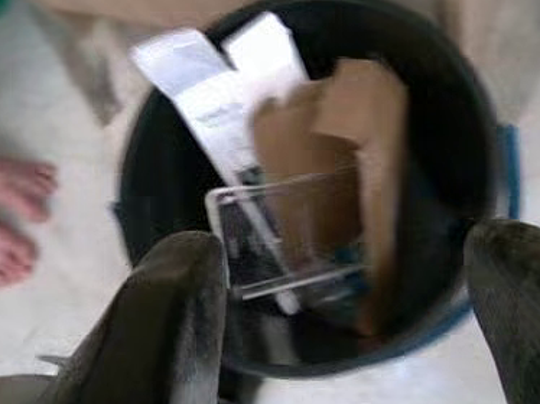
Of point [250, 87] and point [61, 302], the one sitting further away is point [61, 302].
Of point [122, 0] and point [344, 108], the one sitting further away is point [122, 0].
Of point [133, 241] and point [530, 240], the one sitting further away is point [133, 241].
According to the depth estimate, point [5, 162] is 0.871 metres from the camera.
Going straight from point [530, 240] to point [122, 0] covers 0.732 metres.
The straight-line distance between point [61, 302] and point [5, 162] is 0.225 metres.
